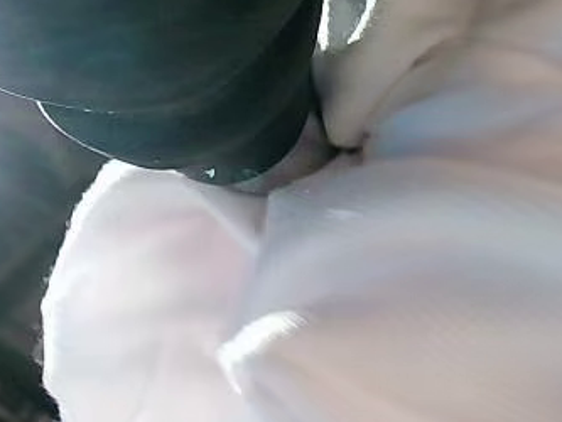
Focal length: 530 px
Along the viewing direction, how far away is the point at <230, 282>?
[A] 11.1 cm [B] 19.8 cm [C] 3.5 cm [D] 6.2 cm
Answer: [A]
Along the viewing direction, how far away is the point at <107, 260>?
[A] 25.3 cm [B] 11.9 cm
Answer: [B]
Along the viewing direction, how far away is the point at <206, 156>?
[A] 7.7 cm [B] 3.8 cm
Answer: [A]
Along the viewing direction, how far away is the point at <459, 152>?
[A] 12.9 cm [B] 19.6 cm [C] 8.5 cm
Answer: [C]
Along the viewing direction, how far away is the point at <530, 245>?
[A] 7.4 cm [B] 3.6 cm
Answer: [A]
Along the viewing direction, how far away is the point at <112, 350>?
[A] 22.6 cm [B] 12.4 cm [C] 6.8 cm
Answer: [B]
